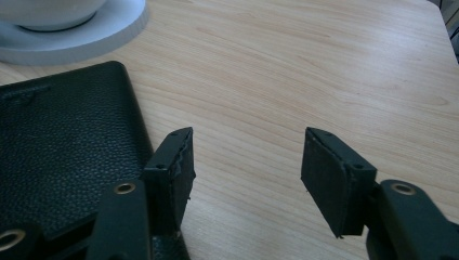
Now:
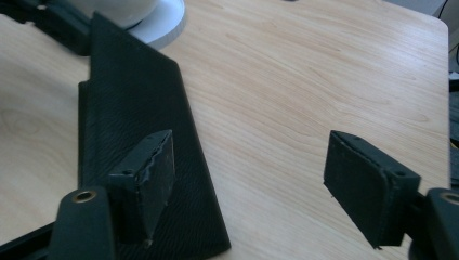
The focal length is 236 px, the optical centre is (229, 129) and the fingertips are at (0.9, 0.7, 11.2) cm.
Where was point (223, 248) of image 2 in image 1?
out of view
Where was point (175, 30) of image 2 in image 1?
[135, 27]
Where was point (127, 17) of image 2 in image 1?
[67, 16]
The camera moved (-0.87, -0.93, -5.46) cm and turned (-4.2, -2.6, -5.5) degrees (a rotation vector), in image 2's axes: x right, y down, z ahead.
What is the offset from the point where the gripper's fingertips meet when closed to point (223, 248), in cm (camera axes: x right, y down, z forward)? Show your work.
Same point in image 1: out of view, so can't triangulate
Depth by eye: about 16.5 cm
Right of the camera = (x - centre x) * depth / focal length = (223 - 229) * 16.5 / 236 = -0.4 cm
Down from the camera = (y - centre y) * depth / focal length = (248 - 129) * 16.5 / 236 = 8.3 cm
From the fingertips = (right, down, depth) - fingertips = (-0.4, 8.3, 16.5) - (0.9, 0.7, 11.2) = (-1.3, 7.6, 5.3) cm
Between the fingers? no
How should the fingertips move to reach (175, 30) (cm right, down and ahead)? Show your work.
Same point in image 1: (135, 27)
Lens distortion: small
Corrected for the turn = (135, 27) rotated by (4.2, 2.6, 5.5) degrees = (155, -1)
Parallax in y = -1 - 30 = -31 px
Pixels from centre = -1 - 129 = -130 px
Depth = (focal length * move down - pixels from centre * move ahead) / parallax = (236 * (-0.93) - (-130) * (-5.46)) / (-31) = (-219.48 - 709.8) / (-31) = -929.28 / (-31) = 30.0 cm
Right of the camera = (x - centre x) * depth / focal length = (175 - 229) * 30.0 / 236 = -6.9 cm
Down from the camera = (y - centre y) * depth / focal length = (30 - 129) * 30.0 / 236 = -12.6 cm
From the fingertips = (right, down, depth) - fingertips = (-6.9, -12.6, 30.0) - (0.9, 0.7, 11.2) = (-7.8, -13.3, 18.8) cm
Between the fingers? no
